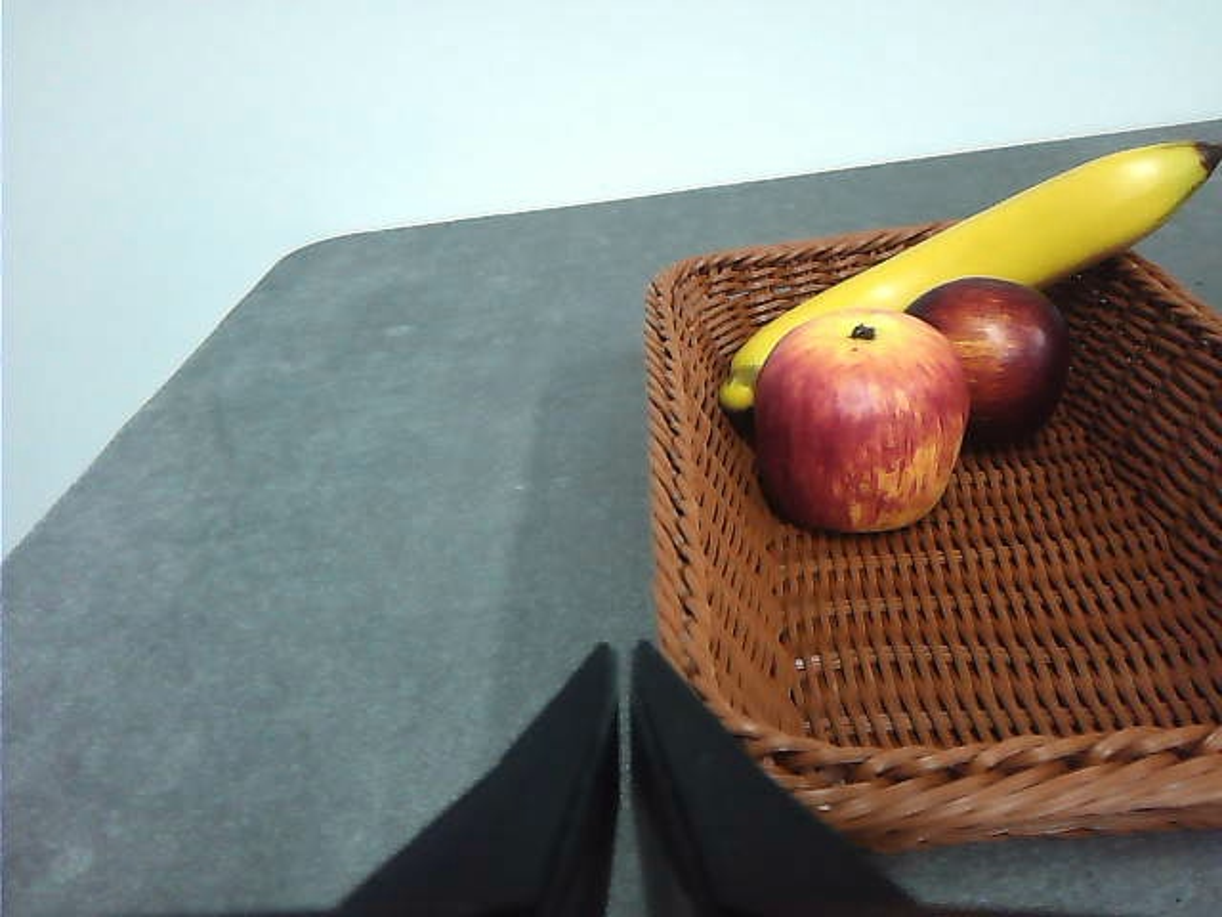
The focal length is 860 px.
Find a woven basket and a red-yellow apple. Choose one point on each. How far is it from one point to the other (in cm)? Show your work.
Woven basket: pixel (999, 667), depth ≈ 24.9 cm
Red-yellow apple: pixel (863, 386), depth ≈ 26.7 cm
Gap in the image plane ≈ 8.8 cm
Depth gap = 26.7 - 24.9 = 1.8 cm
Distance = sqrt(gap in the image plane^2 + depth gap^2) = sqrt(8.8^2 + 1.8^2) = 9.0 cm
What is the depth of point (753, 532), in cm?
29.1
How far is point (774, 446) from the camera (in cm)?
28.9
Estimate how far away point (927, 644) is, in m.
0.259
